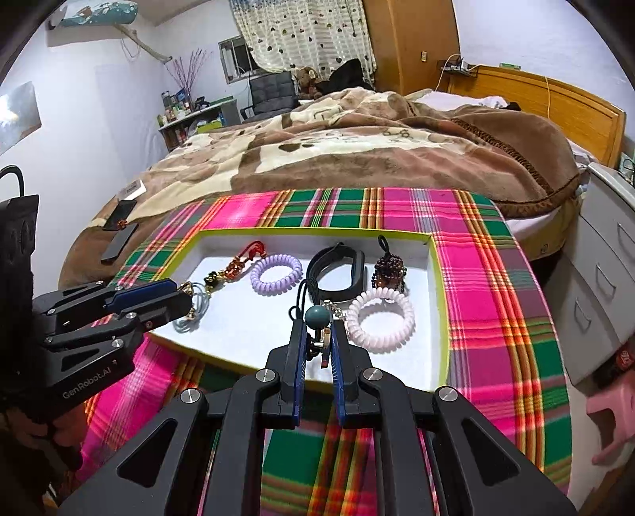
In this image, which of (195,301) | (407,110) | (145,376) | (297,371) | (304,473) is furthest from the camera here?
(407,110)

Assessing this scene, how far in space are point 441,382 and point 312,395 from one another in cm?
9.1

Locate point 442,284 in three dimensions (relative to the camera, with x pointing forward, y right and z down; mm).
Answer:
(173, 99, 15)

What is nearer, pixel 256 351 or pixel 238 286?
pixel 256 351

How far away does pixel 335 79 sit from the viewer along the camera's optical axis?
1.841 metres

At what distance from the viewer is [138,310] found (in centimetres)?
12.3

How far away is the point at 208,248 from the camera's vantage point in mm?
303

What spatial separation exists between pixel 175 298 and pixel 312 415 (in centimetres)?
12.5

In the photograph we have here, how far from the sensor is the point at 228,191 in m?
0.603

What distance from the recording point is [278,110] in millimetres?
1941

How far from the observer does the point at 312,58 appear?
1.789m

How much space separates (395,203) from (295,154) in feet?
1.559

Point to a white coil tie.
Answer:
(381, 320)

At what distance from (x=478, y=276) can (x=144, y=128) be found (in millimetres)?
2571

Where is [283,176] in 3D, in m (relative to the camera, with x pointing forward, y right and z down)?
(0.596, -0.082, -0.232)

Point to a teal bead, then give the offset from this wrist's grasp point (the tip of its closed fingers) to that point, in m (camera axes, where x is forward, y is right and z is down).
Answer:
(318, 316), offset (-0.009, 0.000, -0.012)

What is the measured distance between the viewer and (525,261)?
207 millimetres

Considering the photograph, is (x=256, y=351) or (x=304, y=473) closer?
(x=304, y=473)

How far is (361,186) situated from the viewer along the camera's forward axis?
51.3 cm
